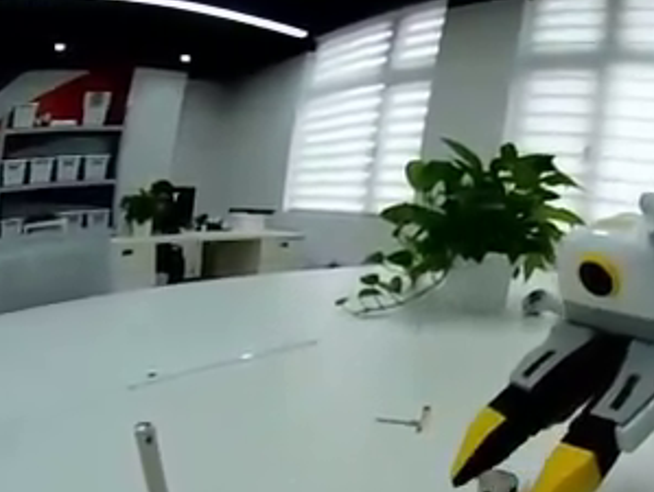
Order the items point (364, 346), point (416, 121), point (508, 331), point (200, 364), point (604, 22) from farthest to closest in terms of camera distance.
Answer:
point (416, 121) > point (604, 22) > point (508, 331) > point (364, 346) > point (200, 364)

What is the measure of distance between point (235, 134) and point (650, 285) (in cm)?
547.6

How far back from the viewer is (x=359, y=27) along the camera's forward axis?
3970mm

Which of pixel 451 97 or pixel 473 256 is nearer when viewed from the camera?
pixel 473 256

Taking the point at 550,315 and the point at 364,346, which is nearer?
the point at 364,346

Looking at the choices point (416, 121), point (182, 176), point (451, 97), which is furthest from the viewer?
point (182, 176)

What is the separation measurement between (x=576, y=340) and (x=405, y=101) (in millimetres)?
3412

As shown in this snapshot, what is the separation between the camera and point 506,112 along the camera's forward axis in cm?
266.5

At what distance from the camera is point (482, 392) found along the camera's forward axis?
0.461 metres

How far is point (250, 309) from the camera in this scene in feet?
2.864

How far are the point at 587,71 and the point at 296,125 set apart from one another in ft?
9.189

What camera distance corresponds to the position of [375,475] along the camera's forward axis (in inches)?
11.92

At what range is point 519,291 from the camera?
1.205 meters

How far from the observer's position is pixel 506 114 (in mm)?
2663

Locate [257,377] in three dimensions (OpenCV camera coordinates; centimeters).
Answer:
(-8.4, 14.1, 51.0)

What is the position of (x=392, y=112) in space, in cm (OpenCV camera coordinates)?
(44.2, -104.7, 352.9)

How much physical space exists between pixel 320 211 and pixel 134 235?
63.63 inches

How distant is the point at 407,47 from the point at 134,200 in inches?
91.04

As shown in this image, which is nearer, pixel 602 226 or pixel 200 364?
pixel 602 226

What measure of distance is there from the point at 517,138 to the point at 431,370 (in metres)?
2.464

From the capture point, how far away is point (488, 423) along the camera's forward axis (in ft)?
0.746

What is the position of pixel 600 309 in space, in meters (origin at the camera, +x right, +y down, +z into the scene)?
(0.153, 0.032, 0.225)

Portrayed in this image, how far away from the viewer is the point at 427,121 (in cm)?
315.3
